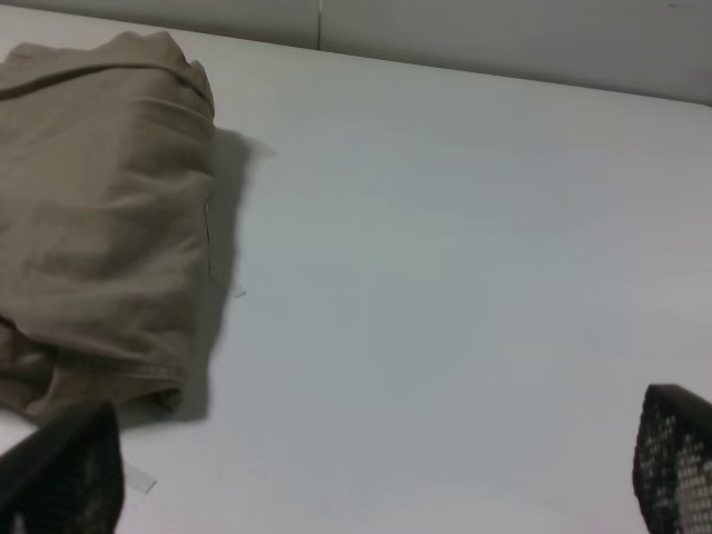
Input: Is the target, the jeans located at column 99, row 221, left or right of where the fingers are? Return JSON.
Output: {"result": "left"}
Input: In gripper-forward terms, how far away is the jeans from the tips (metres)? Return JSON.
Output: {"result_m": 0.267}
